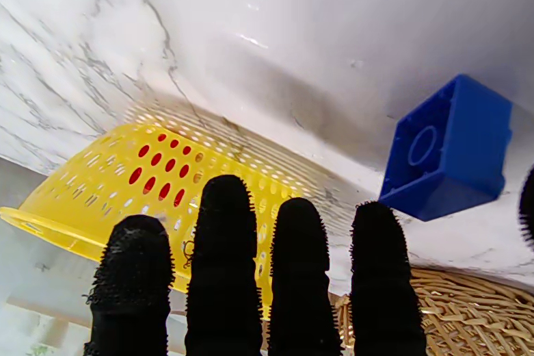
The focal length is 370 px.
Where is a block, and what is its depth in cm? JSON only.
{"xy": [444, 170], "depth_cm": 9.6}
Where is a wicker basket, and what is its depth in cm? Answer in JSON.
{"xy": [493, 328], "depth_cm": 23.2}
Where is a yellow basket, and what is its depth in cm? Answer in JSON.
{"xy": [143, 169], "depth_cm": 16.6}
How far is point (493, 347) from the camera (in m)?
0.230
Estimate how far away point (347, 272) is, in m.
0.377
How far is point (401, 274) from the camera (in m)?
0.108
